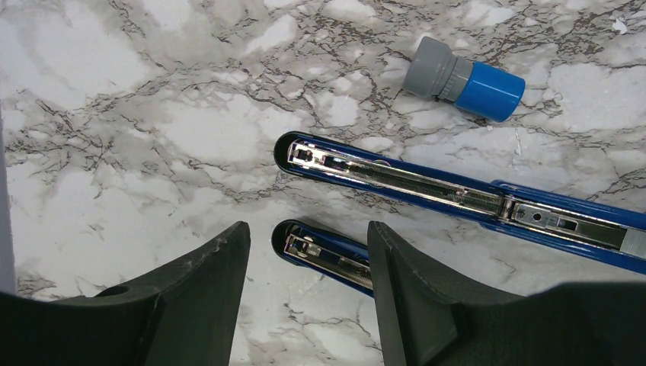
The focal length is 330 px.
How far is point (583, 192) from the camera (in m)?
0.203
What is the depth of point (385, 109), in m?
0.221
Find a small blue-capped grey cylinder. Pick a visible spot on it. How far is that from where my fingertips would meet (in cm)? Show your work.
Where the fingertips would meet: at (309, 228), depth ≈ 14.9 cm
Small blue-capped grey cylinder: at (483, 89), depth ≈ 18.5 cm
Ahead = object depth − fingertip depth = 18.5 − 14.9 = 3.6 cm
Right of the fingertips ≈ 9.6 cm
Down from the fingertips ≈ -7.4 cm
Straight-line distance = √(ahead² + right² + down²) = √(3.6² + 9.6² + (-7.4)²) = 12.6 cm
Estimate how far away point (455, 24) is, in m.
0.210
